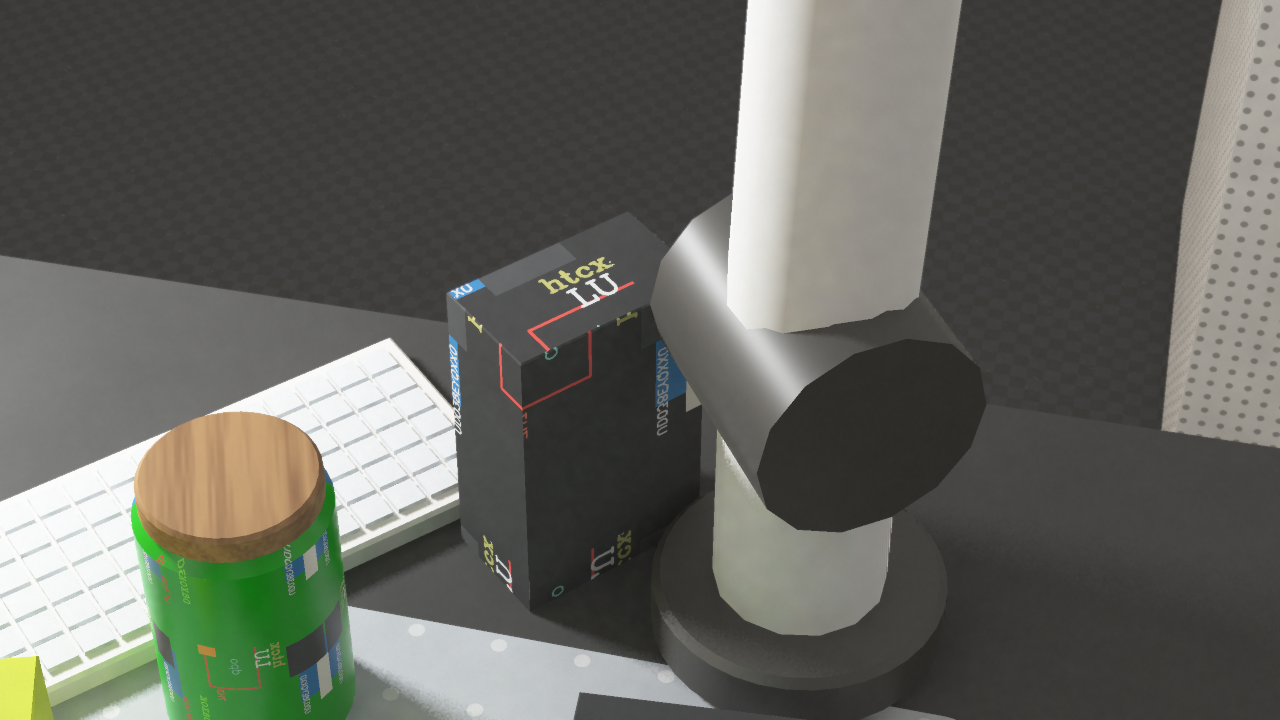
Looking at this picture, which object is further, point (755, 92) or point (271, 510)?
point (271, 510)

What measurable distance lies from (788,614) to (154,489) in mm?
298

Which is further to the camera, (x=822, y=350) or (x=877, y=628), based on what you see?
(x=877, y=628)

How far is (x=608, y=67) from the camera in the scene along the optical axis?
123.23 inches

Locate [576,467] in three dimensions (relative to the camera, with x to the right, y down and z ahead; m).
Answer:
(-0.030, 0.051, 1.190)

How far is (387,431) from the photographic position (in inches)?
51.32

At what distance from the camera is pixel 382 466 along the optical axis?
50.57 inches

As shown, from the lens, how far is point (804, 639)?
3.853 feet

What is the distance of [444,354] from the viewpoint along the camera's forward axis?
1373mm

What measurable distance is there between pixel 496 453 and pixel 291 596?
0.140m

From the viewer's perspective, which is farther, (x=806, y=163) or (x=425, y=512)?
(x=425, y=512)

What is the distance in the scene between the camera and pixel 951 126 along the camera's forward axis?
9.982 ft

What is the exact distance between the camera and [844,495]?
42.86 inches

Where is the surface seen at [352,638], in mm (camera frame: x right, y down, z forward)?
(-140, 135, 1220)

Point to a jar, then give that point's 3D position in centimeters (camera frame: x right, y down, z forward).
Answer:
(243, 572), at (-16.9, 9.1, 107.1)

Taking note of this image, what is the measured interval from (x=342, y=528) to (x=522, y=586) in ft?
0.321

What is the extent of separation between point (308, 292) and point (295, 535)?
175.4cm

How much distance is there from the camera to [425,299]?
280.1 centimetres
